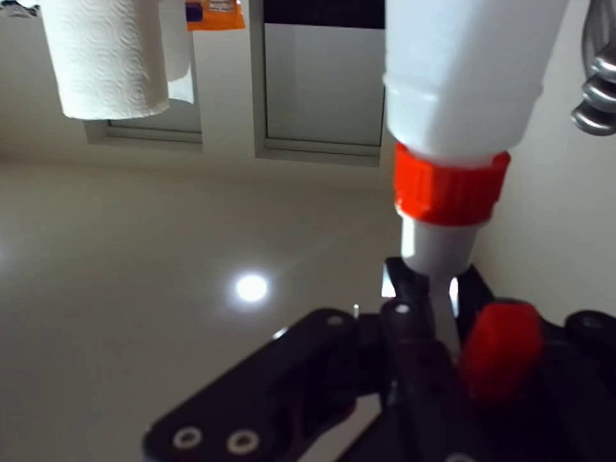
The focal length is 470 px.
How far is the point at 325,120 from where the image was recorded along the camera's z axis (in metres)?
4.66

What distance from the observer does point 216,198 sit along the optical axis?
14.693ft

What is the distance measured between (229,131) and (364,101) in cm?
136.7

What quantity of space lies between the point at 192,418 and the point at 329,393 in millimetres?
43

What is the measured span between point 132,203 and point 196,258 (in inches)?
40.29

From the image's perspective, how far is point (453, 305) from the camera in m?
0.15

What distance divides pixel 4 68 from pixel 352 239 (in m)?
3.30

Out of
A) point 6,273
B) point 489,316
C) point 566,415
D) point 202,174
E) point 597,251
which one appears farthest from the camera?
point 202,174

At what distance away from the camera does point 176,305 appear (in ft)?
10.75

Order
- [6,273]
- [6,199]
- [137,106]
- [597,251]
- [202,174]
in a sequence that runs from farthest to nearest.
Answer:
1. [202,174]
2. [6,199]
3. [6,273]
4. [597,251]
5. [137,106]

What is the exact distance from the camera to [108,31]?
0.58 meters

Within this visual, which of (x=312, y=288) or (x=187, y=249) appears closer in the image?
(x=312, y=288)

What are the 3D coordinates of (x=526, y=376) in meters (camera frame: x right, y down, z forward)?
(0.048, 0.032, 0.099)

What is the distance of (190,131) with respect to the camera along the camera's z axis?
5056 mm

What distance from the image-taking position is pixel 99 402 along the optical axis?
2624mm

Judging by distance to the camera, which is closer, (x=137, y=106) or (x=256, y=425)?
(x=256, y=425)

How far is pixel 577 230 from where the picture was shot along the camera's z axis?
5.429 ft

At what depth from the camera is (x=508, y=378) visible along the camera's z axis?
0.10m

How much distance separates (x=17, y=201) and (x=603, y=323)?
4.80m

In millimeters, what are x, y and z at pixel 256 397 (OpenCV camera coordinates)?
(-10, 33, 93)

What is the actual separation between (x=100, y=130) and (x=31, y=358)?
297.5 cm

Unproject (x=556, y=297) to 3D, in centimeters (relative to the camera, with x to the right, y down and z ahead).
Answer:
(102.8, 27.5, 187.0)

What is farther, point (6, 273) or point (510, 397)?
point (6, 273)
